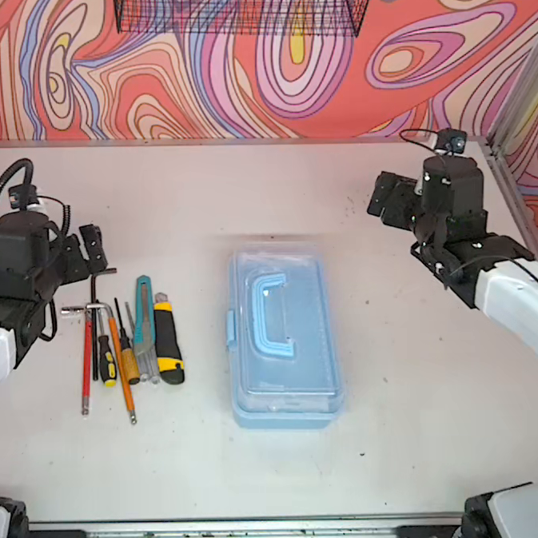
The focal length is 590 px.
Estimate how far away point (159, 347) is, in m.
0.931
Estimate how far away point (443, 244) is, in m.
0.673
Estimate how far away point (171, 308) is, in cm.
98.8
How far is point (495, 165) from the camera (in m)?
1.245
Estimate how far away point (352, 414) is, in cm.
87.5
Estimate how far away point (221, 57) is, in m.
1.140
